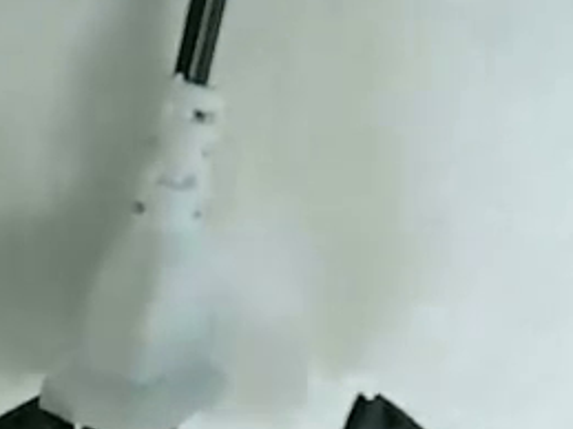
<question>please estimate depth for pixel (534,348)
Tell me briefly.</question>
<answer>Somewhere near 0.145 m.</answer>
<question>Estimate the distance that separates the white two-prong plug at pixel (153,290) and pixel (144,350). Tell me briefly.</question>
<answer>They're about 0.007 m apart.</answer>
<question>Which is more close to camera, pixel (478,350) or pixel (144,350)? Tell me briefly.</question>
<answer>pixel (144,350)</answer>
<question>In the actual world, pixel (91,257) is how far from pixel (525,89)? Tell me briefly.</question>
<answer>Roughly 0.059 m.</answer>
<question>What's farther from the viewpoint: pixel (509,279) or the white two-prong plug at pixel (153,290)? Tell me briefly.</question>
<answer>Pixel (509,279) is further away.</answer>
<question>Depth to pixel (91,257), please. Tell me briefly.</question>
<answer>Roughly 0.128 m from the viewpoint.</answer>
<question>How much is the distance from pixel (478,350) to pixel (509,279)? Tell me briefly.</question>
<answer>They're about 0.011 m apart.</answer>
<question>Estimate the camera's range to pixel (82,326). Tell me briefly.</question>
<answer>Around 0.126 m.</answer>
